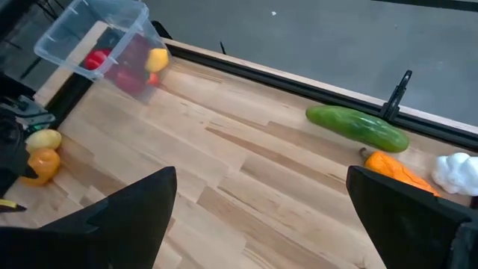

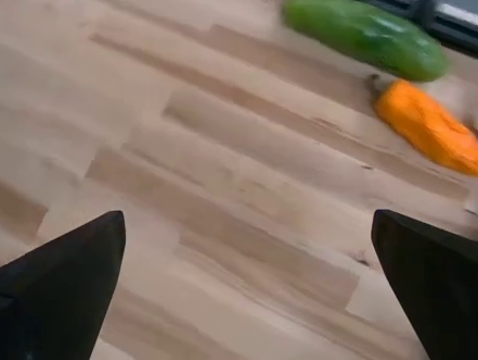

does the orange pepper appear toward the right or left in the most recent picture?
right

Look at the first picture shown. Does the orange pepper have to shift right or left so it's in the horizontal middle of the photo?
right

